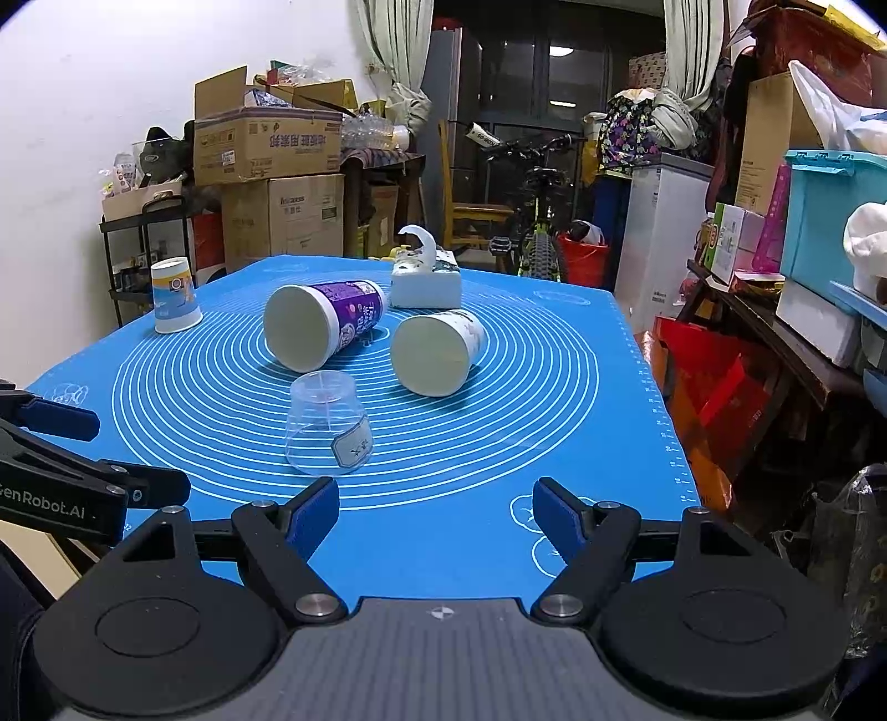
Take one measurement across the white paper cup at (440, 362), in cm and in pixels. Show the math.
Physical size ~ 6.8 cm
Opposite edges: (433, 314), (446, 395)
Size in pixels = sqrt((446 - 433)**2 + (395 - 314)**2) = 82 px
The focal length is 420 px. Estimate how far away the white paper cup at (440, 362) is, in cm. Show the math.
Distance from the camera = focal length * physical size / size in pixels = 420 * 6.8 / 82 = 34.8 cm
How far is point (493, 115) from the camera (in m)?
2.791
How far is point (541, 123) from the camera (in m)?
2.750
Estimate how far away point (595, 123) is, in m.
2.230
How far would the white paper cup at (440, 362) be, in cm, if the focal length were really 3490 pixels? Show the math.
Distance from the camera = focal length * physical size / size in pixels = 3490 * 6.8 / 82 = 289.4 cm
